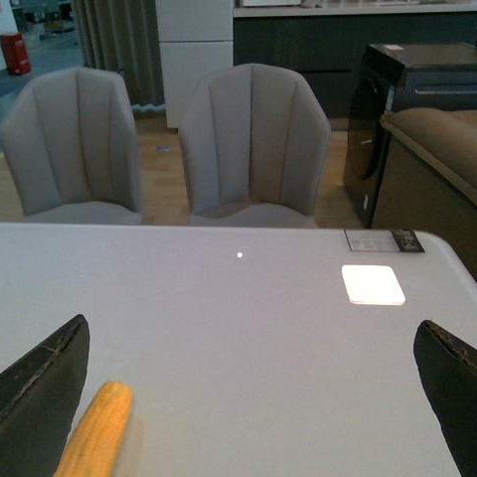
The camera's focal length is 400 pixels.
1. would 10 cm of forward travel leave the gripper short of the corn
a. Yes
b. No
a
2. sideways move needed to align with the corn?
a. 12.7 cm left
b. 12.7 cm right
a
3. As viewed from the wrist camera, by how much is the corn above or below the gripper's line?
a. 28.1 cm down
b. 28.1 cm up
a
